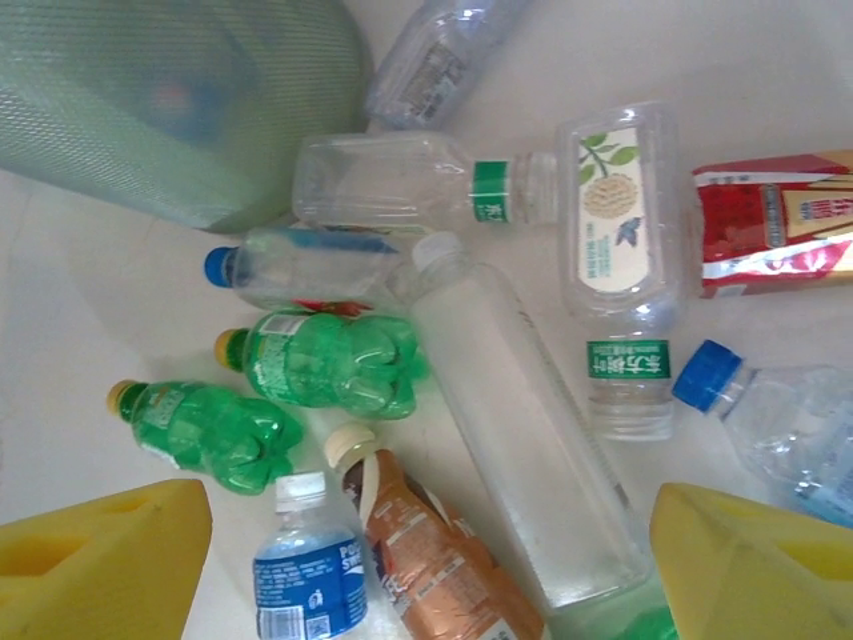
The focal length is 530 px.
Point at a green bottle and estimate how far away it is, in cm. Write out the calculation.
Pixel: (215, 432)
Edge pixels: (189, 470), (214, 386)
Size in pixels = √((214 − 189)² + (470 − 386)²) = 88 px
Real size ≈ 5.7 cm
Distance = focal length × real size ÷ size in pixels = 530 × 5.7 ÷ 88 = 34.3 cm
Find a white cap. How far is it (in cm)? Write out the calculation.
Pixel: (443, 243)
Edge pixels: (413, 258), (458, 238)
Size in pixels = √((458 − 413)² + (258 − 238)²) = 49 px
Real size ≈ 2.9 cm
Distance = focal length × real size ÷ size in pixels = 530 × 2.9 ÷ 49 = 31.4 cm
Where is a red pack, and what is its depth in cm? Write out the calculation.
Pixel: (777, 212)
Edge pixels: (772, 159), (784, 289)
Size in pixels = √((784 − 772)² + (289 − 159)²) = 131 px
Real size ≈ 5.8 cm
Distance = focal length × real size ÷ size in pixels = 530 × 5.8 ÷ 131 = 23.5 cm
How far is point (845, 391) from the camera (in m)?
0.205
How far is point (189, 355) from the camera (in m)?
0.427
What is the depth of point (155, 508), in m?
0.078
